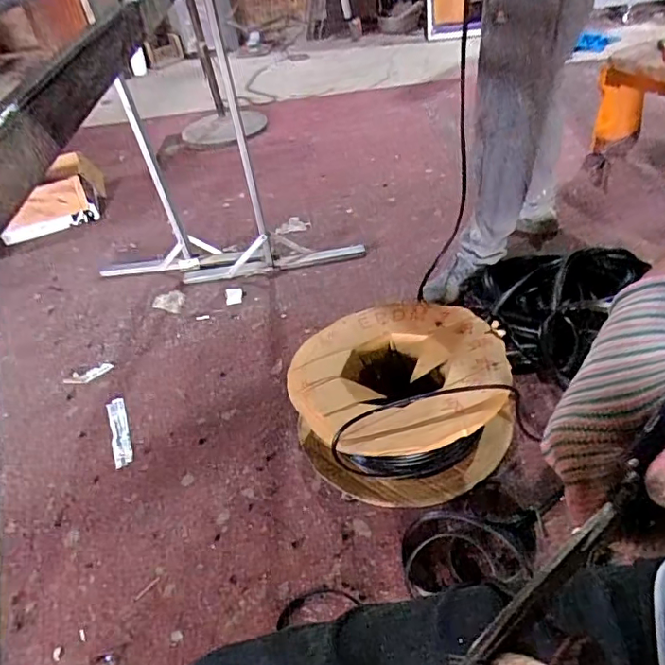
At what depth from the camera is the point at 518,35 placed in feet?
3.713

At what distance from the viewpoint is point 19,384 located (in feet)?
5.194

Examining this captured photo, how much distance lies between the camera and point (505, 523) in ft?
3.335

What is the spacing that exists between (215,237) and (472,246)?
1.156 metres

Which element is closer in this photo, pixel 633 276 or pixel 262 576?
pixel 262 576

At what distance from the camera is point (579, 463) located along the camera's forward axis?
0.817 feet

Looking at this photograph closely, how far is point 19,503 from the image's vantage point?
1245 millimetres

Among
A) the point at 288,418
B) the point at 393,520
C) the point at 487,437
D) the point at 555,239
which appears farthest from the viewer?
the point at 555,239

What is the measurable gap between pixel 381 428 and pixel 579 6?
1.010m

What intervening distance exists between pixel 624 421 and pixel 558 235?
1.761m

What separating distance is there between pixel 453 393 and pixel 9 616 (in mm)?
931

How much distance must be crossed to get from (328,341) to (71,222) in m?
1.637

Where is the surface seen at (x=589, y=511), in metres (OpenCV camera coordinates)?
(0.120, 0.083, 0.245)

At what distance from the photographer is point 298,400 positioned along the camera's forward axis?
3.872 feet

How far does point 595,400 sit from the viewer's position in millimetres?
253

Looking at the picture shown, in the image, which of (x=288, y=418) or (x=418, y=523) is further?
(x=288, y=418)

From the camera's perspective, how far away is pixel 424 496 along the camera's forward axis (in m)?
1.087

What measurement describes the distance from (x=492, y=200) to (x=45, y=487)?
1.317 m

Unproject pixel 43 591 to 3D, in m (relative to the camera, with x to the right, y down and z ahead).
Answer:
(-0.556, 0.500, 1.053)

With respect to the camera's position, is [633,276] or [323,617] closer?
[323,617]

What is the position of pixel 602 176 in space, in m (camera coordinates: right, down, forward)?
(1.075, -0.619, 2.139)

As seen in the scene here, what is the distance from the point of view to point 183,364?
1.546m

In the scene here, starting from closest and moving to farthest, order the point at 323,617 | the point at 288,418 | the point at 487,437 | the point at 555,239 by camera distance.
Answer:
the point at 323,617
the point at 487,437
the point at 288,418
the point at 555,239
